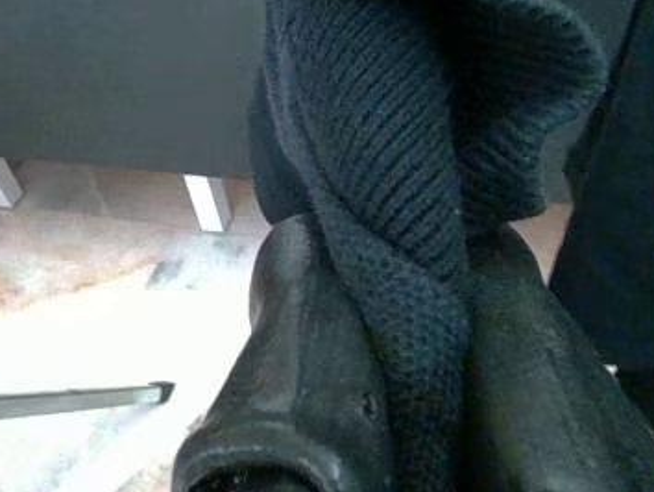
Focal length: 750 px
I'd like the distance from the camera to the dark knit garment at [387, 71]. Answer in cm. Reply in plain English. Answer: Depth: 6.4 cm.
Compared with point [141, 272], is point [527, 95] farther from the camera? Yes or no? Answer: no
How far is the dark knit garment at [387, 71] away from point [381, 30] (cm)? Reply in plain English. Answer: It's about 0.4 cm.
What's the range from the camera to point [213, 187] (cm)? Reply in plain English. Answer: Point [213, 187] sits about 109.1 cm away.
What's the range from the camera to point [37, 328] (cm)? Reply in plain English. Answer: Roughly 107.6 cm.
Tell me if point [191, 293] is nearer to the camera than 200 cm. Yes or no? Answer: yes
